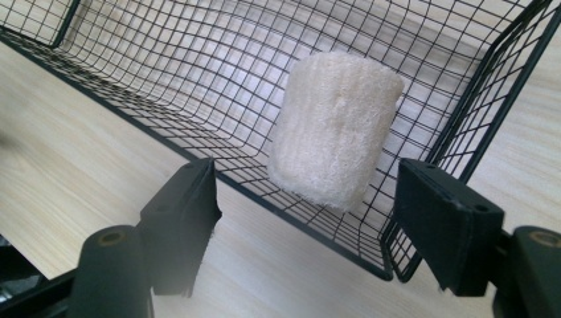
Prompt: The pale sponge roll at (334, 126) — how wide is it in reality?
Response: 5.9 cm

